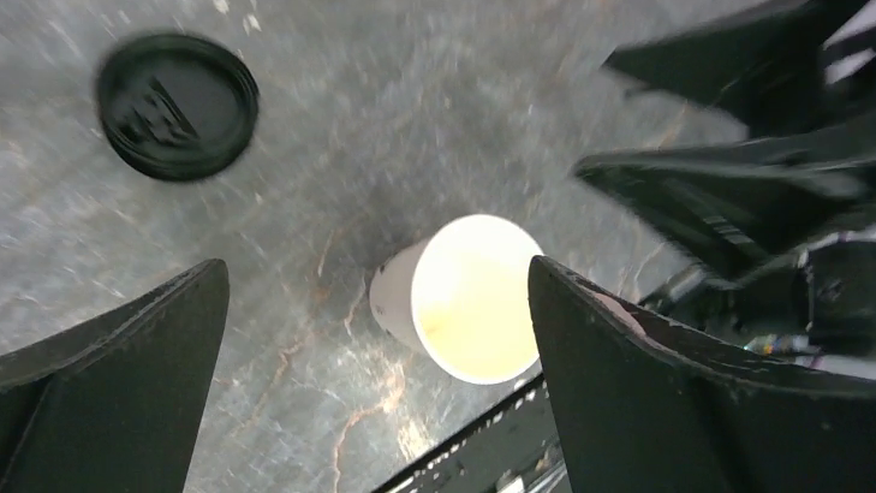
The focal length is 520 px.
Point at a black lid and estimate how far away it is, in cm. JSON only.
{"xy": [174, 84], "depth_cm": 31.7}
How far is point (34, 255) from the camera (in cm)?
30.4
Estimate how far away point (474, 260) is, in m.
0.30
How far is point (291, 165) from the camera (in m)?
0.37
